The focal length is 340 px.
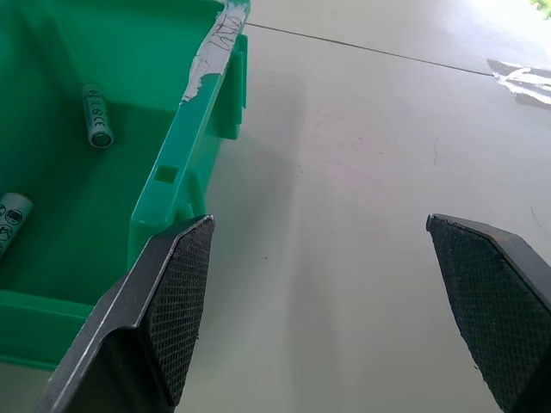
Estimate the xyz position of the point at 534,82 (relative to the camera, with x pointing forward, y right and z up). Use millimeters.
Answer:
(316, 247, 117)

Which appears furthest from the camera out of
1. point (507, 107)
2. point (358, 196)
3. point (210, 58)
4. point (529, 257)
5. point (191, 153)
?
point (507, 107)

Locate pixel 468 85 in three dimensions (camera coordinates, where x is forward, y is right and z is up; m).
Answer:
(0.300, 0.175, 0.107)

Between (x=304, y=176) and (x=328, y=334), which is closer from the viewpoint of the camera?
(x=328, y=334)

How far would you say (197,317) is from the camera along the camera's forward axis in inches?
3.18

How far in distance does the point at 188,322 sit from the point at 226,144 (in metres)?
0.157

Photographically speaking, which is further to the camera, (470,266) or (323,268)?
(323,268)

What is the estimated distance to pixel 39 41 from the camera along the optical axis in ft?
0.610

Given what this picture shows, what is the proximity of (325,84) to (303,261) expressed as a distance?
0.160 m

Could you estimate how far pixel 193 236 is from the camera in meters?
0.081

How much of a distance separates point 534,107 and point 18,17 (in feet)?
1.237

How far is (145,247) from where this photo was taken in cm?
7.1

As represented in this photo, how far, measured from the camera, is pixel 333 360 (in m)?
0.145

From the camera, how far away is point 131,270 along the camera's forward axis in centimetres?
6.5

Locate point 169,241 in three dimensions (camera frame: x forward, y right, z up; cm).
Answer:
(7.2, -2.2, -0.8)

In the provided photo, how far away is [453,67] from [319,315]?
28.3cm

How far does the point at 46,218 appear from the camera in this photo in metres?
0.170

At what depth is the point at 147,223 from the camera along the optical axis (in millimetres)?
91

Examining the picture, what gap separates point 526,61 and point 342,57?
0.198 metres

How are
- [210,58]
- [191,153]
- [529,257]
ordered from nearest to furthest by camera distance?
[529,257] < [191,153] < [210,58]

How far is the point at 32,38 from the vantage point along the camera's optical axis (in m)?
0.182

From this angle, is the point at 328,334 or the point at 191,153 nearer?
the point at 191,153

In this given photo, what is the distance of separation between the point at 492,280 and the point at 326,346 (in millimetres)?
94
